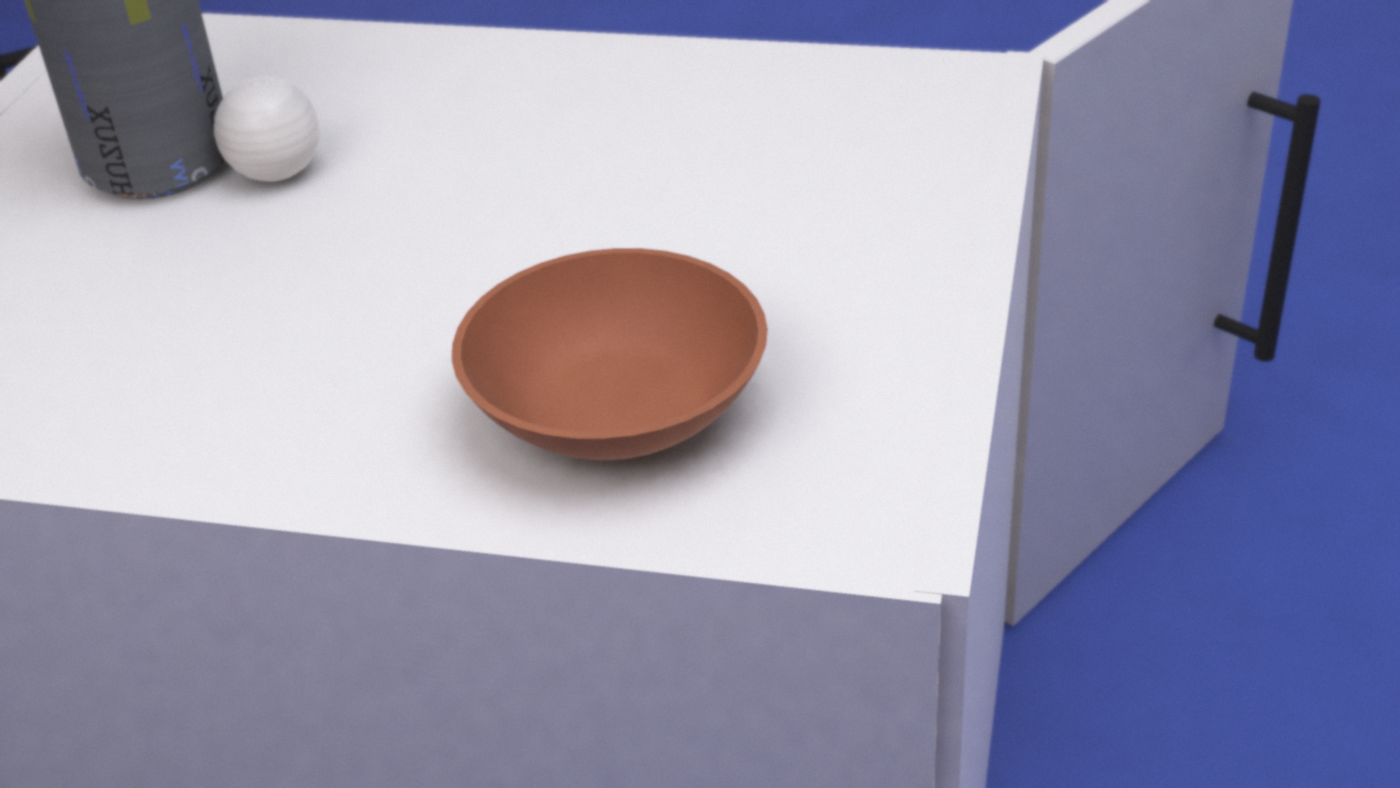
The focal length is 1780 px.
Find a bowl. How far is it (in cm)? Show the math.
Pixel: (610, 351)
Edge pixels: (452, 354), (762, 354)
Size in pixels = 762 - 452 = 310 px
Real size ≈ 9.6 cm
Depth = focal length · real size / size in pixels = 1780 · 9.6 / 310 = 55.1 cm
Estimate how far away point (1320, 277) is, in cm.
117.4
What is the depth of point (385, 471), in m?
0.556
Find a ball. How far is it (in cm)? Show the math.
Pixel: (267, 129)
Edge pixels: (214, 129), (319, 129)
Size in pixels = 319 - 214 = 105 px
Real size ≈ 3.9 cm
Depth = focal length · real size / size in pixels = 1780 · 3.9 / 105 = 66.1 cm
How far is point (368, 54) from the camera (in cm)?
77.5
